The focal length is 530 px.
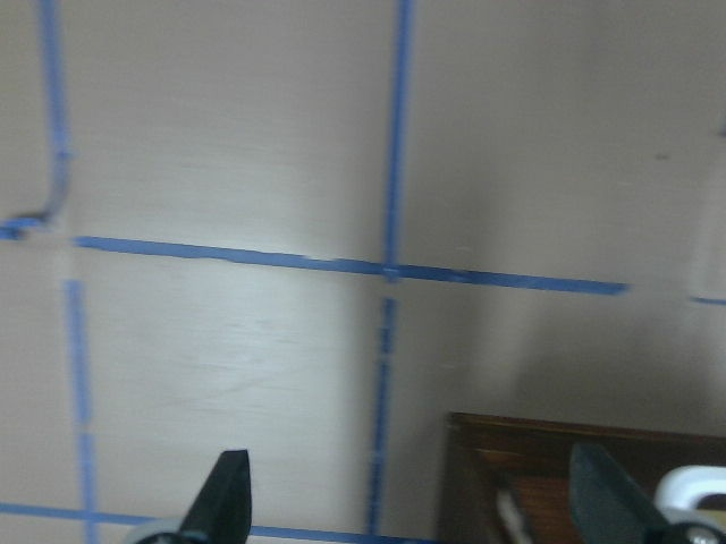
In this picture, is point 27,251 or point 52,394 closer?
point 27,251

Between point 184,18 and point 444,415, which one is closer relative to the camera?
point 184,18

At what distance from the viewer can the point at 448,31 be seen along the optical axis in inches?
14.37

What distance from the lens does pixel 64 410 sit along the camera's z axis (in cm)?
42.4

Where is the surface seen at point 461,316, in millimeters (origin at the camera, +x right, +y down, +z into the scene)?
(74, 33, 411)

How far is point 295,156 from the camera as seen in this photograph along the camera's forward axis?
0.38 m

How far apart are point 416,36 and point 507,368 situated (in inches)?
10.19

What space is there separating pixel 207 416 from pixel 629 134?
389 mm

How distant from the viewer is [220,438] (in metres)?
0.43

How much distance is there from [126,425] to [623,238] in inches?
16.48

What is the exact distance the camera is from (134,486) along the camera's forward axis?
440 mm

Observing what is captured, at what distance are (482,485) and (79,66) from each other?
395 millimetres

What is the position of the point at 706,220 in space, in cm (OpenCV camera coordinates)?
(25.7, -4.1, 39.7)

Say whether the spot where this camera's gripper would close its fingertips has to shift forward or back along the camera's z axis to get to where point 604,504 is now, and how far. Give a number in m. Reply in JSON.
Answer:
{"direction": "back", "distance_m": 0.036}

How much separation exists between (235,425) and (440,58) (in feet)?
1.06

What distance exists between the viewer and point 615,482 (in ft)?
0.40

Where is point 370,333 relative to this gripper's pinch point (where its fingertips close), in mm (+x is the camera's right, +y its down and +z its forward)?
(-9, -11, 253)

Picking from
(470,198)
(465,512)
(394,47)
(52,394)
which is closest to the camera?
(465,512)

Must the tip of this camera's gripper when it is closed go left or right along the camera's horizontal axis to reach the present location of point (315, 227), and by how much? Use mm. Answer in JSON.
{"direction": "left", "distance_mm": 50}

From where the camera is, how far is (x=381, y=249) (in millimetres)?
398

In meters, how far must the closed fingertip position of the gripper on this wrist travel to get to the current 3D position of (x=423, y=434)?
0.28

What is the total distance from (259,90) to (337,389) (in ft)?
0.77

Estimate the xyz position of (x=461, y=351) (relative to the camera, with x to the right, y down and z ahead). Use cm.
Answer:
(7.5, 6.2, 41.7)

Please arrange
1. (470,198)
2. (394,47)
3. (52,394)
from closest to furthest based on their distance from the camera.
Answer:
(394,47), (470,198), (52,394)

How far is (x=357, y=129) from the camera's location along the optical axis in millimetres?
379

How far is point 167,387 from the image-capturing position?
0.42 metres

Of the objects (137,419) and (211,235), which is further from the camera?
(137,419)
